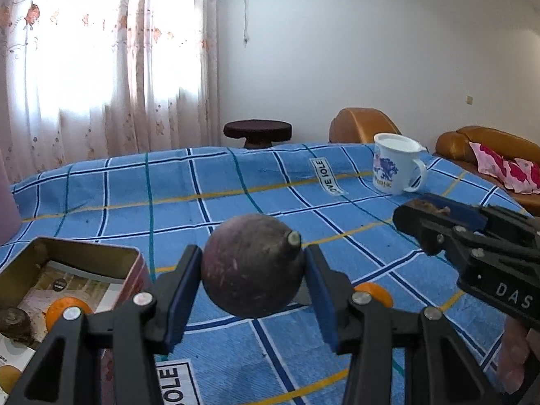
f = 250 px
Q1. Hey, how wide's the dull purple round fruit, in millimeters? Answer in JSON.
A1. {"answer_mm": 46}

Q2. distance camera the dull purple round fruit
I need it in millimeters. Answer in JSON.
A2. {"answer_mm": 96}

